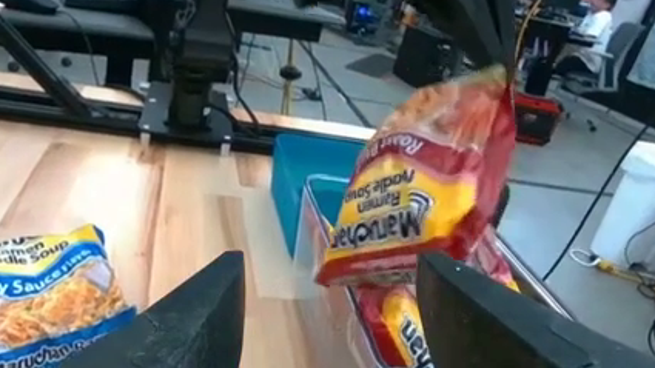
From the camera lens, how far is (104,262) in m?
0.339

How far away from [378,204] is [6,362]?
22.9cm

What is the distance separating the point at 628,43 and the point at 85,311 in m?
4.786

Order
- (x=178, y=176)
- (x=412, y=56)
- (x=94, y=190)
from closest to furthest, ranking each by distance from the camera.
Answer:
1. (x=94, y=190)
2. (x=178, y=176)
3. (x=412, y=56)

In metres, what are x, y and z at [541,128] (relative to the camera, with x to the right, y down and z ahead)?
(1.635, -0.427, 3.950)

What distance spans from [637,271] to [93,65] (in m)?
2.612

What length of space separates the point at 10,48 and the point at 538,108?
12.562ft

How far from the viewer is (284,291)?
0.458 metres

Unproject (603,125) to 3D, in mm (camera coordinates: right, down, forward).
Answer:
(2668, -570, 5031)

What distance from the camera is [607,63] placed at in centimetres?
429.8

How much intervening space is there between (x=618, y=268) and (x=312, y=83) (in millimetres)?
2298

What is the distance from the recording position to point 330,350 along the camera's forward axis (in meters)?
0.347

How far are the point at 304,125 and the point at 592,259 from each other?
88.81 inches

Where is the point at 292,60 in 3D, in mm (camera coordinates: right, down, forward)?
(-106, -360, 1452)

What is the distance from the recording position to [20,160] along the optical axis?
1.752 feet

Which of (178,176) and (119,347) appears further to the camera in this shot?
(178,176)

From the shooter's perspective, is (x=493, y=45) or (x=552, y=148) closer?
(x=493, y=45)

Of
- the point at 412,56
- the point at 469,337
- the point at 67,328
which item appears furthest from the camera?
the point at 412,56

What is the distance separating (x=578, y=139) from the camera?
14.677ft

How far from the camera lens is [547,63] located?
4.037m

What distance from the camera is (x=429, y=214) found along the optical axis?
251mm

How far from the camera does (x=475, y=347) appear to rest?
0.263 ft

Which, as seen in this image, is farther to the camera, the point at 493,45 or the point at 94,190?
the point at 94,190
